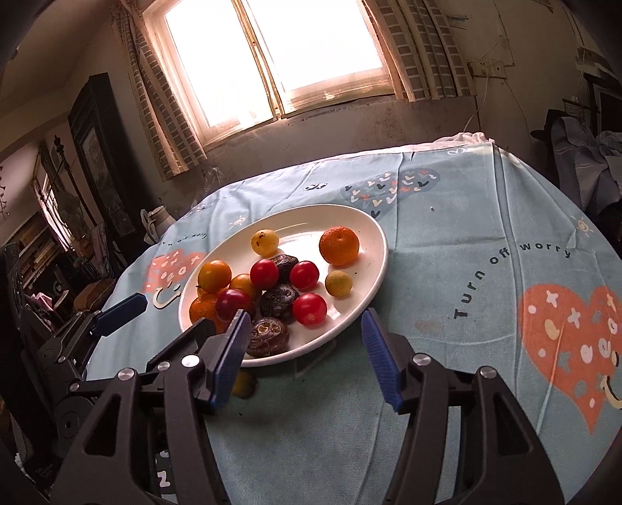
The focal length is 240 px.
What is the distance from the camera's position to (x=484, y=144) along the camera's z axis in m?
0.368

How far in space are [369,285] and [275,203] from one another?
0.317 metres

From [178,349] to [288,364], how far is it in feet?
0.361

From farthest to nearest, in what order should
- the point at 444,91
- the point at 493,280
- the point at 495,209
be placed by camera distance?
the point at 444,91 > the point at 495,209 > the point at 493,280

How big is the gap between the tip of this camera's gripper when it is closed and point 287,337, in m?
0.074

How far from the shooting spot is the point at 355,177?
46.6 centimetres

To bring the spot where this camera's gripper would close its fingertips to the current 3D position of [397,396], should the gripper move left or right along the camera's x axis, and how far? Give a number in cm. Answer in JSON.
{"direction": "right", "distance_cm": 2.8}

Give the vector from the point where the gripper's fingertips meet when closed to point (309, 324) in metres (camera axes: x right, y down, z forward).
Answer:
(0.000, 0.026, 0.072)

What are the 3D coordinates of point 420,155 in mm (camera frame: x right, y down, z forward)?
(246, -214, 449)

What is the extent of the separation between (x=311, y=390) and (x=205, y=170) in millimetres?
1372

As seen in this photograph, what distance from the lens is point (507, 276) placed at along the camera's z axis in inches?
6.38

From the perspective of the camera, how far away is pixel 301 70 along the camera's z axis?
0.841 metres

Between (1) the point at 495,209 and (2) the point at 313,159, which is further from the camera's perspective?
(2) the point at 313,159

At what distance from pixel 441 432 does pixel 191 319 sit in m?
0.247

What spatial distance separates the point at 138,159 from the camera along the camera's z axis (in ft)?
4.139

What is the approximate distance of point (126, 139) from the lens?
1.154m

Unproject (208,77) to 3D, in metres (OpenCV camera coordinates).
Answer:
(-0.549, -0.969, 0.960)

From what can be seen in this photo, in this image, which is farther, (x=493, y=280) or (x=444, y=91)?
(x=444, y=91)

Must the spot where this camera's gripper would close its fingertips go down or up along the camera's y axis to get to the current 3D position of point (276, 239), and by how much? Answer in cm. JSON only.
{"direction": "up", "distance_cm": 5.6}

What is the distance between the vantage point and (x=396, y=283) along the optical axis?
22.1cm

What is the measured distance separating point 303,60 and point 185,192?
1048 mm

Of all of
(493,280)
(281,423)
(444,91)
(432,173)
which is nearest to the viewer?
(281,423)

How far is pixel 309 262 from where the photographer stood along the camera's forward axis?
0.249 metres

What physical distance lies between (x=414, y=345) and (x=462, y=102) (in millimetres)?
1090

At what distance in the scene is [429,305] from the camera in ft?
0.613

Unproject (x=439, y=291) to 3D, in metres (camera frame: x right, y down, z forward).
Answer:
(0.120, 0.034, 0.193)

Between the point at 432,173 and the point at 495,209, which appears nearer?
the point at 495,209
